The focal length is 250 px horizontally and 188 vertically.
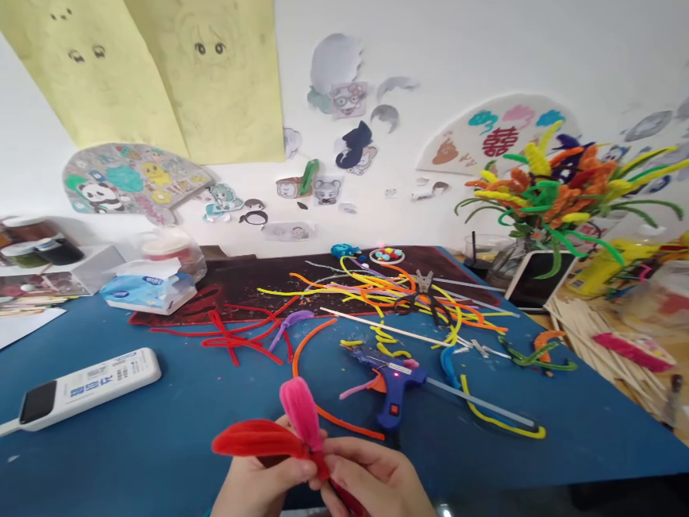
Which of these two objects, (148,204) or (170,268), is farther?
(148,204)

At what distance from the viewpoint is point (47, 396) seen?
0.25 metres

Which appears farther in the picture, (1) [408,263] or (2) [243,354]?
(1) [408,263]

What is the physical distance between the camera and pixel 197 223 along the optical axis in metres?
0.59

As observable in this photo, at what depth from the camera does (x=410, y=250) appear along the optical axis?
731mm

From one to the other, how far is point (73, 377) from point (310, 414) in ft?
1.18

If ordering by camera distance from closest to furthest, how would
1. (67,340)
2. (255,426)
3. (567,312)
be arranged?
(255,426) → (67,340) → (567,312)

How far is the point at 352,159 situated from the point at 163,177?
16.10 inches

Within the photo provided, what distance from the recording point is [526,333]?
0.47 meters

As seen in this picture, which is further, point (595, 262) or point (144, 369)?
point (595, 262)

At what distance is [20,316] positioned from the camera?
0.41 meters

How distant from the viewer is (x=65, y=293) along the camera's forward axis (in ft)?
1.63

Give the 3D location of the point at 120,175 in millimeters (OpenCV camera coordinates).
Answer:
(-472, -235, 481)

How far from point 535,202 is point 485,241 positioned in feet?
0.84

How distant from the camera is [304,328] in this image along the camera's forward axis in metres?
0.42

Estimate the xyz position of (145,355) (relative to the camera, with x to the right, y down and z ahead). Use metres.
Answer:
(-0.295, 0.191, 0.315)

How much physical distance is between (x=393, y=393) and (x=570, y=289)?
60.5 centimetres

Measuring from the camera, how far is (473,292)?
0.57m

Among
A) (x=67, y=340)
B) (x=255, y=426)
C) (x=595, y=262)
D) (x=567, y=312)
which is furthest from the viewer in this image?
(x=595, y=262)

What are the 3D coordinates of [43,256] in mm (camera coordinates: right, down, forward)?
(-661, -10, 454)

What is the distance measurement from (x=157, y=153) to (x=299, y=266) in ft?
1.41

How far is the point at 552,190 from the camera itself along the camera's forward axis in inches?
15.31

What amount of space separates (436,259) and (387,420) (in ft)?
1.65
